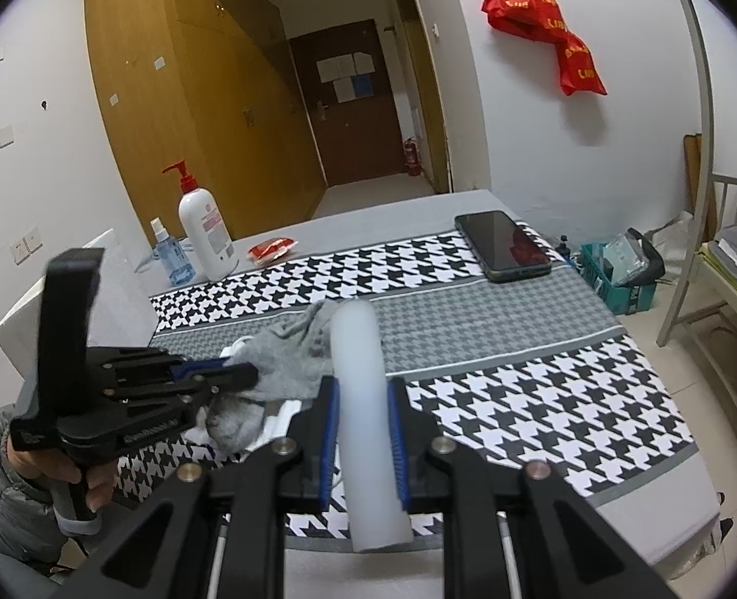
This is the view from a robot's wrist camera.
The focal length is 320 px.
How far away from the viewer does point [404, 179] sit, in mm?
3453 millimetres
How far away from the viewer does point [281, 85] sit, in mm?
2454 millimetres
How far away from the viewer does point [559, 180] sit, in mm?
1174 millimetres
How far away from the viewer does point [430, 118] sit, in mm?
2350 millimetres
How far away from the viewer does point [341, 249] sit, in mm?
445 millimetres
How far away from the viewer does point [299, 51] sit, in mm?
2802 millimetres
